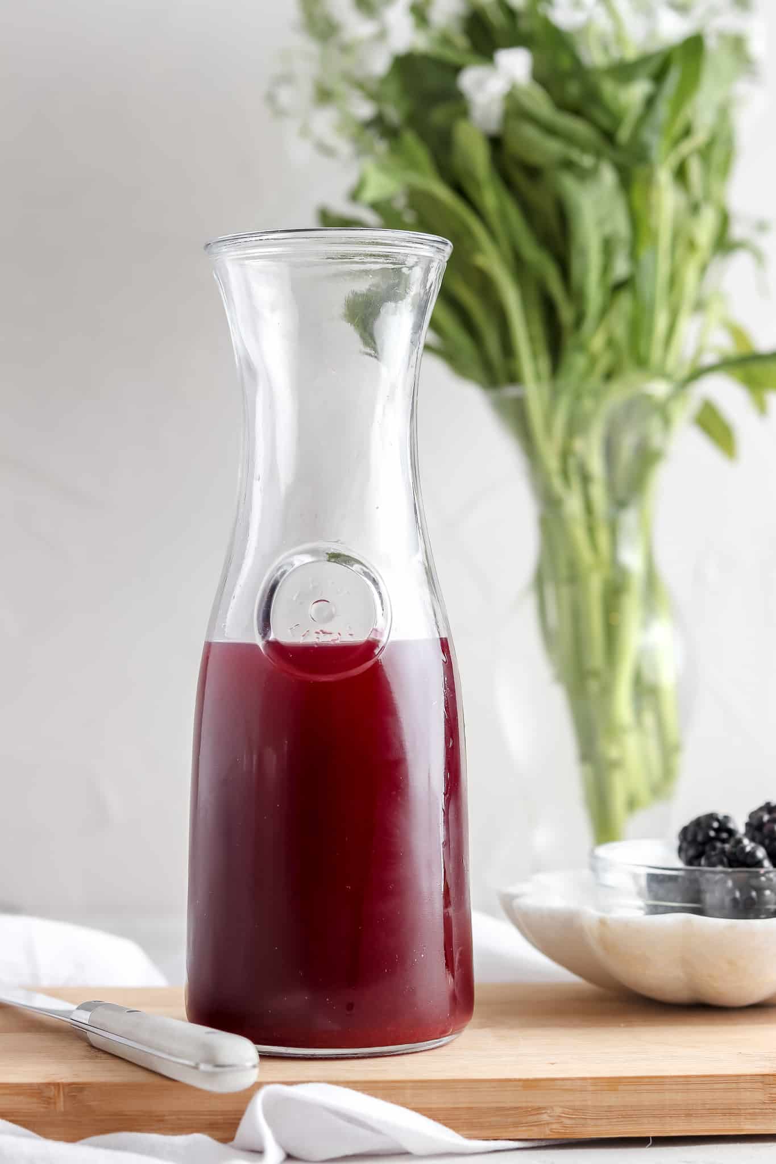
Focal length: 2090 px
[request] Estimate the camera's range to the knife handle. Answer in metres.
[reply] 0.610
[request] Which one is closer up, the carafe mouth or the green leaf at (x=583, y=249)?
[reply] carafe mouth
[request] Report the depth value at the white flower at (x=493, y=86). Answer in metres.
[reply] 0.931
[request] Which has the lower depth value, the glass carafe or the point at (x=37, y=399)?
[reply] glass carafe
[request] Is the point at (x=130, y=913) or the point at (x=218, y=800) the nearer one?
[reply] point at (x=218, y=800)
